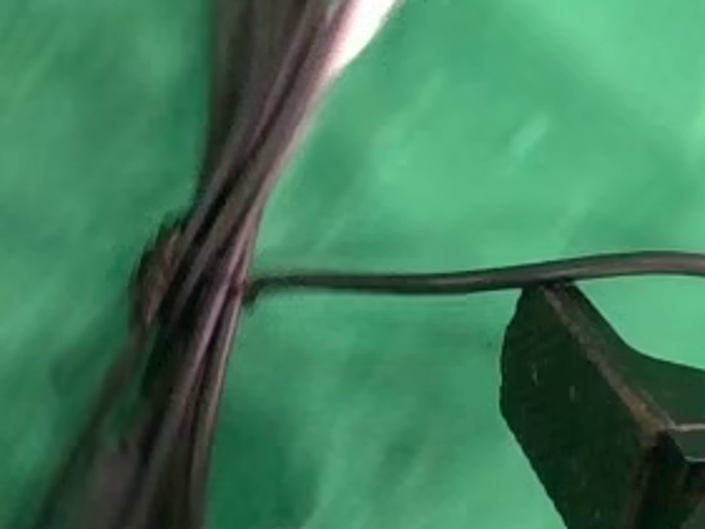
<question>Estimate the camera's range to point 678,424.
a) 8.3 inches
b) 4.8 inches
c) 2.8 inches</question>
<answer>b</answer>
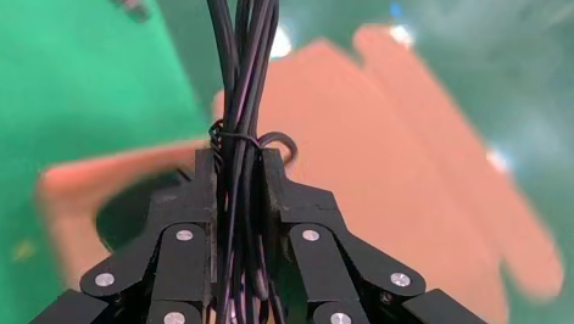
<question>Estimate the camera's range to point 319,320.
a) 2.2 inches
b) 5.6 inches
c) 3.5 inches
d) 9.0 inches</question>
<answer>c</answer>
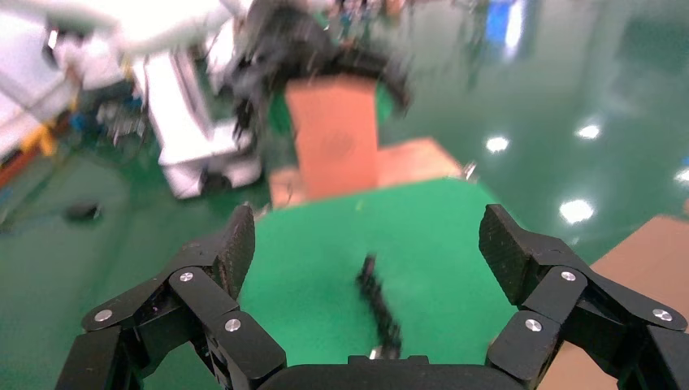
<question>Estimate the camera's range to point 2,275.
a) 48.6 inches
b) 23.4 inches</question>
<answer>b</answer>
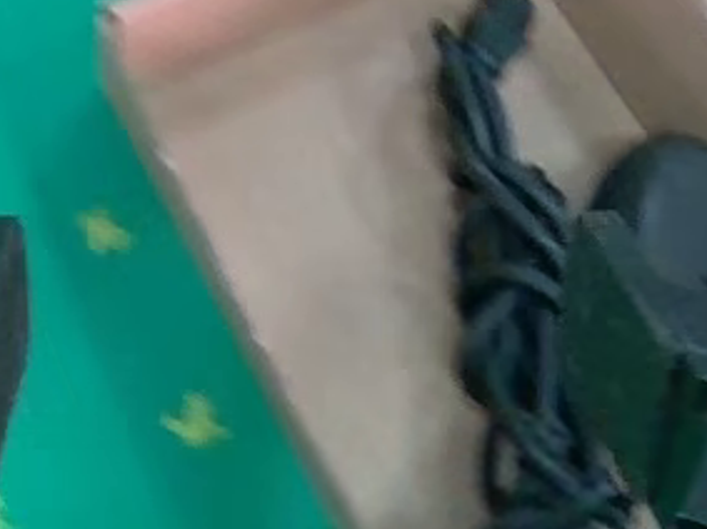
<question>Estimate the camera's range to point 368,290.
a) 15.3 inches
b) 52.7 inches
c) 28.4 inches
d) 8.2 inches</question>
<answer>a</answer>
